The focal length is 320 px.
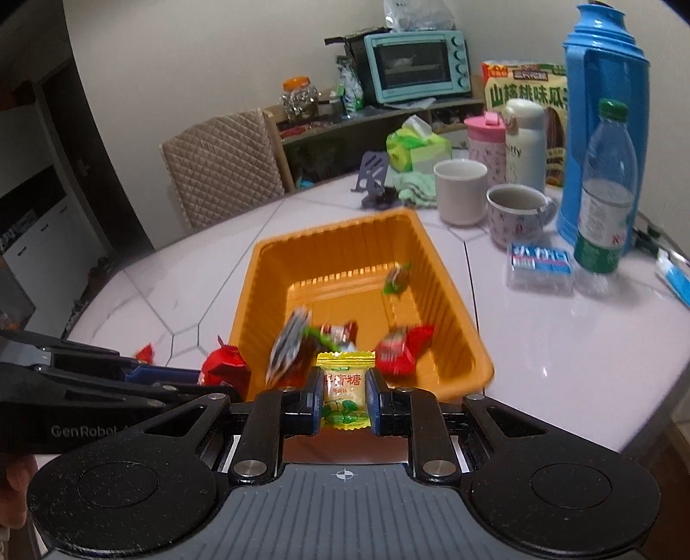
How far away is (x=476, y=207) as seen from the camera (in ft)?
1.45

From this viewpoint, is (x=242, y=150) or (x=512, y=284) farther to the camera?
(x=242, y=150)

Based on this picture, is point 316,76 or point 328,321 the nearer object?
point 328,321

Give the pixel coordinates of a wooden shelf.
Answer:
(367, 125)

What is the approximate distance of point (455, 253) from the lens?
0.43m

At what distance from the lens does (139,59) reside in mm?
898

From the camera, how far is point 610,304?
293mm

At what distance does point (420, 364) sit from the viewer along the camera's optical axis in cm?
30.5

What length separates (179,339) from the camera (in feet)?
1.36

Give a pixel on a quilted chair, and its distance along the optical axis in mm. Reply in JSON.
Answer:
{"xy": [220, 168], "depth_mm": 1128}

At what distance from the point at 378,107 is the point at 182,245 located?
37.17 inches

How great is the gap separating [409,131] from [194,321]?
0.56m

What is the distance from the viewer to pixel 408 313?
35.9 centimetres

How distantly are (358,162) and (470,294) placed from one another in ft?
4.24

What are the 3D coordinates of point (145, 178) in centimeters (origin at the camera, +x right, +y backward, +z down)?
(-94.2, -123.6, -56.4)

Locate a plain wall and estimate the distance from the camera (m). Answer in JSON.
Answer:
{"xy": [194, 51], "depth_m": 0.972}

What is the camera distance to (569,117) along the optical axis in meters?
0.27

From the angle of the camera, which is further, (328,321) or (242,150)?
(242,150)

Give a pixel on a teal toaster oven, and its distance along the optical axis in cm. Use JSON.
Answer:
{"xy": [416, 64], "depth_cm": 103.3}

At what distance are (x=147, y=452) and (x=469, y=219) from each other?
0.49m

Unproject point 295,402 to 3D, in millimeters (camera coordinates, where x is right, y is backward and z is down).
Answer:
(-16, -98, 34)
